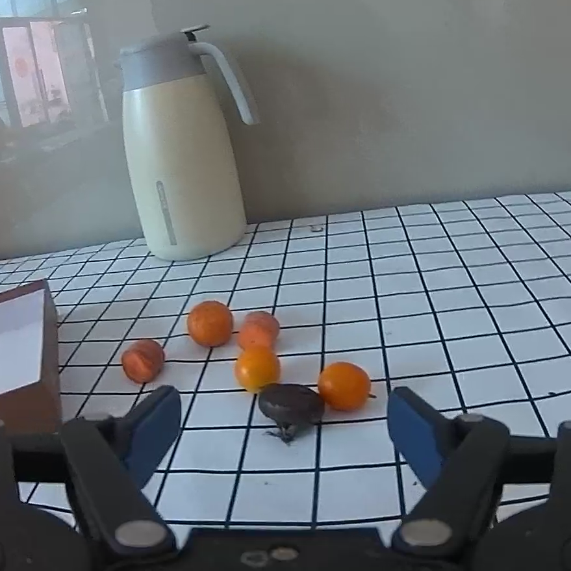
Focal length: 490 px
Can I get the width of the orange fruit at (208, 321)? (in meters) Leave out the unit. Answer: 0.038
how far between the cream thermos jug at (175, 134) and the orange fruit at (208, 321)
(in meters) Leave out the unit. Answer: 0.240
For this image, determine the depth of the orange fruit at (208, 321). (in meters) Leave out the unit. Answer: 0.388
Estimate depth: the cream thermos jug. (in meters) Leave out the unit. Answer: 0.513
